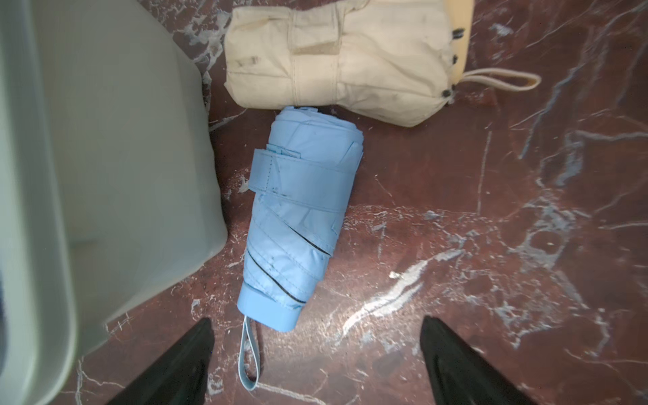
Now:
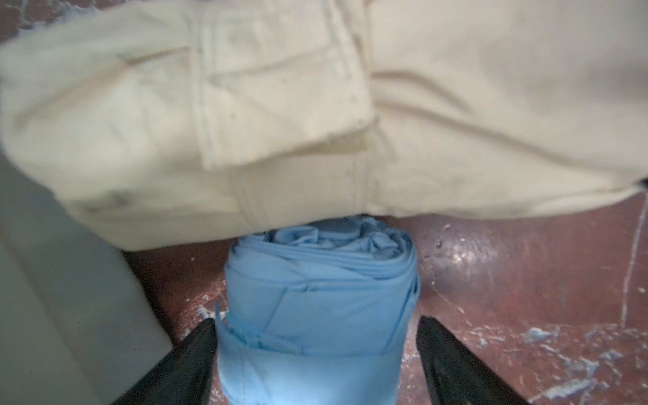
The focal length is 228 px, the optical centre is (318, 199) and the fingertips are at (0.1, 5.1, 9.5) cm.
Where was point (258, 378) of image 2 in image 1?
[276, 171]
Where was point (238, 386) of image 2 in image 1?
[265, 180]
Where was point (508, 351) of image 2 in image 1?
[415, 224]
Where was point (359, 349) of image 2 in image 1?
[327, 160]
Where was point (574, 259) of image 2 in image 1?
[452, 170]
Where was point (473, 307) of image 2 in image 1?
[396, 193]
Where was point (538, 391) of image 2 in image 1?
[431, 255]
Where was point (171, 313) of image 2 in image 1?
[223, 178]
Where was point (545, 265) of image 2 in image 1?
[436, 172]
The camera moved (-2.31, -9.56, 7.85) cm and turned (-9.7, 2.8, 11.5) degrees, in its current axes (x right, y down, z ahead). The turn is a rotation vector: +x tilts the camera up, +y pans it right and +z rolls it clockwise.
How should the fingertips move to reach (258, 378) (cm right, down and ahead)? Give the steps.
Same point in image 1: (276, 171)
Lens distortion: small
Corrected for the turn = (276, 171) rotated by (9.7, -2.8, -11.5) degrees = (254, 141)
Parallax in y = 141 - 378 = -237 px
Pixels from centre = 141 - 199 = -58 px
Depth = (focal length · move down - pixels from centre · move ahead) / parallax = (228 · (-9.56) - (-58) · 7.85) / (-237) = (-2179.68 - (-455.3)) / (-237) = -1724.38 / (-237) = 7.3 cm
Right of the camera ≈ -1.9 cm
Down from the camera ≈ 5.3 cm
Offset = (right, down, depth) - fingertips = (-1.9, 5.3, 7.3) - (0.1, 5.1, 9.5) = (-2.0, 0.2, -2.2) cm
Would closing now pinch that exact spot? yes
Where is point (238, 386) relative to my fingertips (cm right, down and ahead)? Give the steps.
Same point in image 1: (265, 180)
Lens distortion: small
Corrected for the turn = (265, 180) rotated by (9.7, -2.8, -11.5) degrees = (245, 153)
Parallax in y = 153 - 386 = -233 px
Pixels from centre = 153 - 199 = -46 px
Depth = (focal length · move down - pixels from centre · move ahead) / parallax = (228 · (-9.56) - (-46) · 7.85) / (-233) = (-2179.68 - (-361.1)) / (-233) = -1818.58 / (-233) = 7.8 cm
Right of the camera ≈ -2.7 cm
Down from the camera ≈ 6.0 cm
Offset = (right, down, depth) - fingertips = (-2.7, 6.0, 7.8) - (0.1, 5.1, 9.5) = (-2.8, 0.9, -1.7) cm
Would closing now pinch that exact spot? maybe
